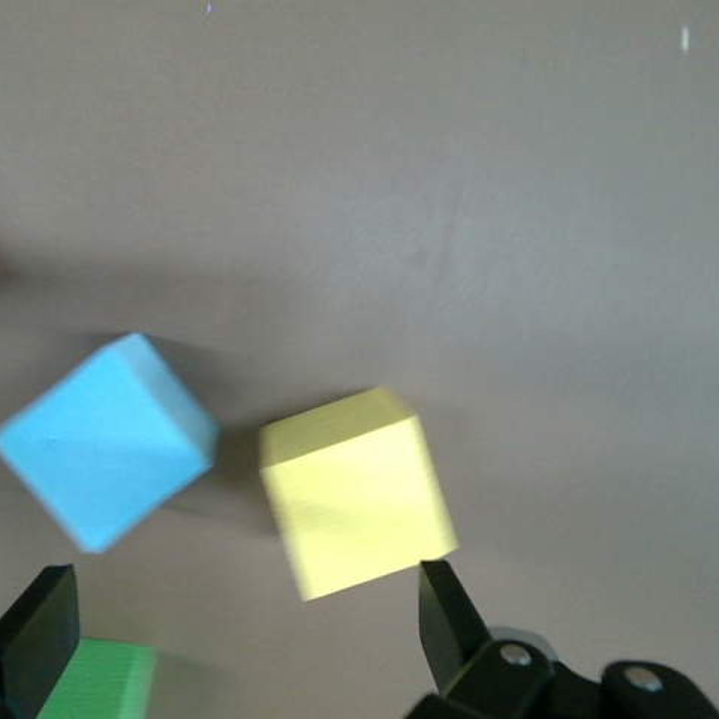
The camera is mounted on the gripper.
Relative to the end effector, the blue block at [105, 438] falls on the left.
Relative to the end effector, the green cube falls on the left.
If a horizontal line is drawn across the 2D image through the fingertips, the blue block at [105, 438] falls above it.
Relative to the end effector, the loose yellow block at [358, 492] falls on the right.
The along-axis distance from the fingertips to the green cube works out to 10.0 cm.
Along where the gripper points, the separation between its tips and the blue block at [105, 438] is 6.5 cm.
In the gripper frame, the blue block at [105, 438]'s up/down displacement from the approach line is 2.3 cm up.
